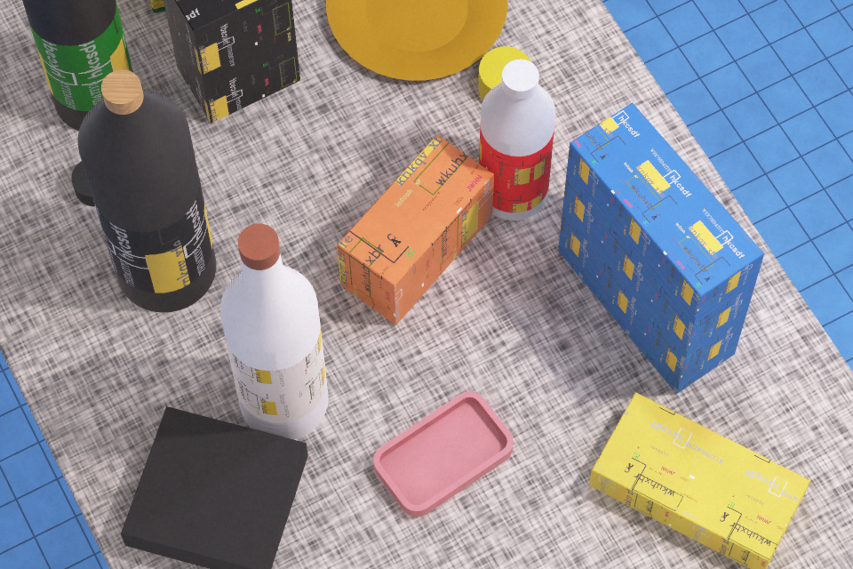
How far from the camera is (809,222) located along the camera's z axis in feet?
9.119

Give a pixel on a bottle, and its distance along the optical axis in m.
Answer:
(147, 195), 1.763 m

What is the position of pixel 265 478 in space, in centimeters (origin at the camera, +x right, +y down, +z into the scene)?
(-13.3, 16.0, 185.9)

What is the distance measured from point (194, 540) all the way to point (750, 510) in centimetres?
45.4

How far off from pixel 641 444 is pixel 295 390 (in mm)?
291

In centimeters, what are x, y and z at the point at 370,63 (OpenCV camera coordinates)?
(-5.1, -20.1, 204.8)

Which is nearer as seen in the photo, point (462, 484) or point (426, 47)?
point (462, 484)

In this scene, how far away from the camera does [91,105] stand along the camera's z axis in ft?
6.529

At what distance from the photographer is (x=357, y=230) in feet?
6.235

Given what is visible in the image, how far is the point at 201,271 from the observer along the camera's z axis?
1.926m

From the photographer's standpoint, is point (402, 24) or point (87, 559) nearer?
point (402, 24)

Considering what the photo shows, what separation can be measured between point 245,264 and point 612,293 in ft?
1.283

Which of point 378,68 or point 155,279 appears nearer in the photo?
point 155,279

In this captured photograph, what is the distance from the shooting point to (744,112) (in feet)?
9.340

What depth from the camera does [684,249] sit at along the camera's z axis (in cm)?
176.1

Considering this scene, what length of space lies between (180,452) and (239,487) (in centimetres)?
5.9

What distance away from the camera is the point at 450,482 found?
74.26 inches

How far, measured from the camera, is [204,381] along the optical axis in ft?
6.331
